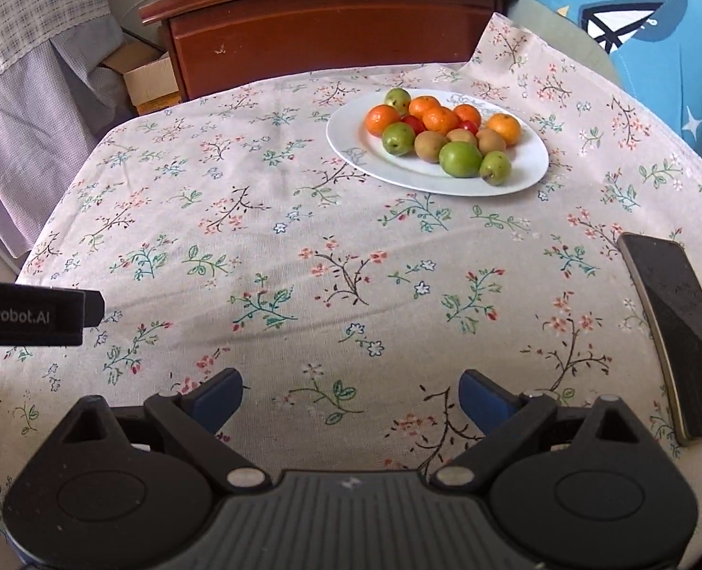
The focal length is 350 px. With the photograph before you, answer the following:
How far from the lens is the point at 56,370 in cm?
17.1

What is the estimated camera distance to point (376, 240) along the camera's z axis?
0.228 meters

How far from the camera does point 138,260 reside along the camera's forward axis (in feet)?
0.747

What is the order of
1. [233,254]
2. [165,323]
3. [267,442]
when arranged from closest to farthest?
[267,442], [165,323], [233,254]

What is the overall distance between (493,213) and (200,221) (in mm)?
221

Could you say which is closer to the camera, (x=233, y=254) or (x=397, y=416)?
(x=397, y=416)

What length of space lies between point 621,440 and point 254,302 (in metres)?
0.186

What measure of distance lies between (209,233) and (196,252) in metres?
0.021

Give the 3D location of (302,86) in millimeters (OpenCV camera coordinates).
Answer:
(-61, -248, 392)

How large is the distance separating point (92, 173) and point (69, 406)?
30.0cm

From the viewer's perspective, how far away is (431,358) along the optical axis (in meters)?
0.172

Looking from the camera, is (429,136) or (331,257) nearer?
(331,257)

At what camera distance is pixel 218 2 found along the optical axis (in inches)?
12.06

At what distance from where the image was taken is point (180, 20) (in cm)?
32.1

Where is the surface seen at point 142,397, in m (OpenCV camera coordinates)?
(-0.113, 0.061, 0.162)

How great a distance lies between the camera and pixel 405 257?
8.52 inches

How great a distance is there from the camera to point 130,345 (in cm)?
18.4

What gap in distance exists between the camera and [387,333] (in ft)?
0.601

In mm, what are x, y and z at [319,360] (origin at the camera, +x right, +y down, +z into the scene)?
(-16, 38, 175)

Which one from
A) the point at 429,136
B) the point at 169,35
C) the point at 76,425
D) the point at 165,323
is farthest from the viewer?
the point at 169,35

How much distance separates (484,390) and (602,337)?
4.77 inches

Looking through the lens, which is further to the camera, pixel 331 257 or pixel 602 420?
pixel 331 257
